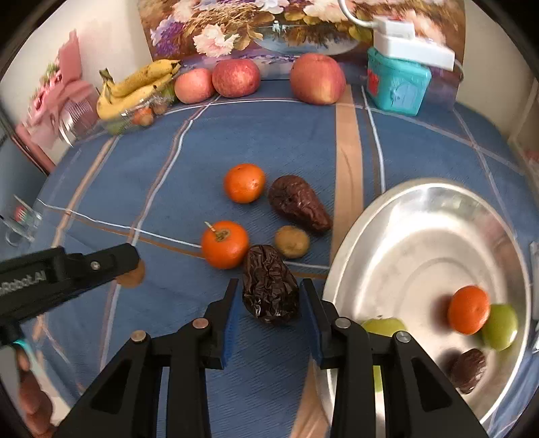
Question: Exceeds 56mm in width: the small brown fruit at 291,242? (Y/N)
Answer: N

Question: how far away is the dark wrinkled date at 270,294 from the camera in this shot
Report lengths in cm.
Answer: 12.0

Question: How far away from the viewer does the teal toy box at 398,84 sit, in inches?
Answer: 6.8

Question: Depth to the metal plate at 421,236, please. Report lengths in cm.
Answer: 14.1

